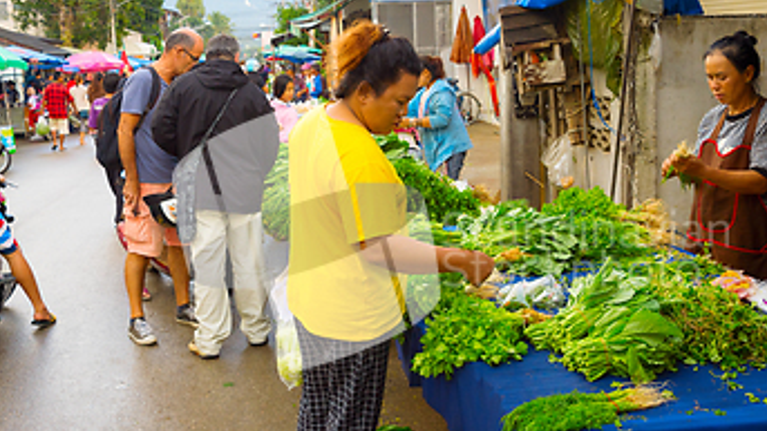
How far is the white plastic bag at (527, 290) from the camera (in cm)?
345.5
